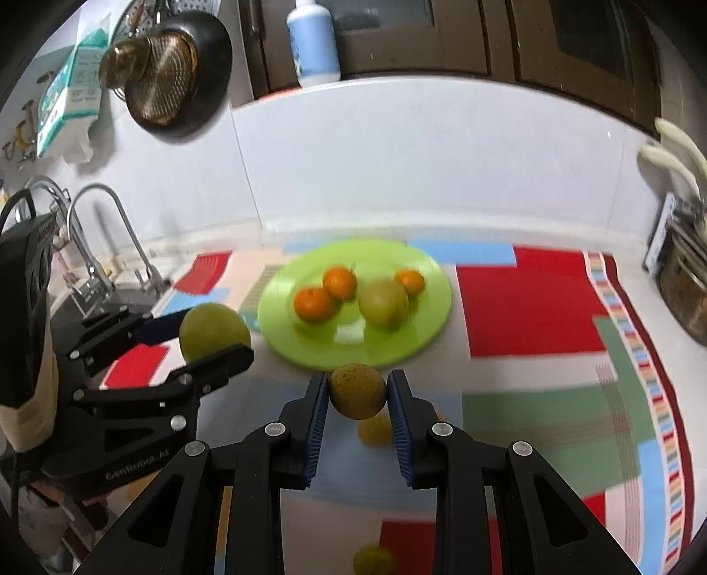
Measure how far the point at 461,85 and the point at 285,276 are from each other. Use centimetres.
Best guess: 33.8 cm.

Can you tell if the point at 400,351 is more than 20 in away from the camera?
Nope.

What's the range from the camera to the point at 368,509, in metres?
It's 0.152 m away.

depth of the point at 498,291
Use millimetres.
The camera is 299 mm from the point at 498,291.

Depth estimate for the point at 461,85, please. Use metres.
The depth is 0.231 m.

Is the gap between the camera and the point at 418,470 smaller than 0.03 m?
Nope.

